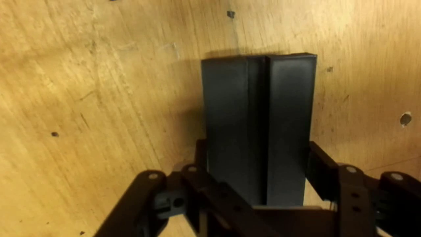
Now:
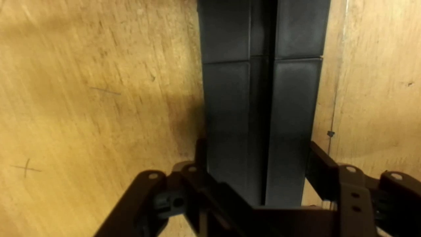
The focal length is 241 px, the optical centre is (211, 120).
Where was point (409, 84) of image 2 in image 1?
out of view
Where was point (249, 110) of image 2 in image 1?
moved
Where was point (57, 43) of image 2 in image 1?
out of view
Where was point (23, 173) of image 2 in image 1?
out of view
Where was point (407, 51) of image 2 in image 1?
out of view
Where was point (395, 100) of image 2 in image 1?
out of view
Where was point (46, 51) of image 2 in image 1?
out of view
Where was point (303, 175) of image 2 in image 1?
on the gripper
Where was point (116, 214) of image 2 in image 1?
on the gripper
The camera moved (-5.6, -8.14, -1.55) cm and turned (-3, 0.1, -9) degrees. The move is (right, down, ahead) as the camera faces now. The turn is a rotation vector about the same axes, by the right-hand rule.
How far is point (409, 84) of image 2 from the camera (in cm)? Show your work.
Same point in image 1: out of view, so can't triangulate
Depth by eye ≈ 14.8 cm
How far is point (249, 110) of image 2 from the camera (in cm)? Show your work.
Same point in image 1: it moved, so can't triangulate
Depth by eye ≈ 14.3 cm
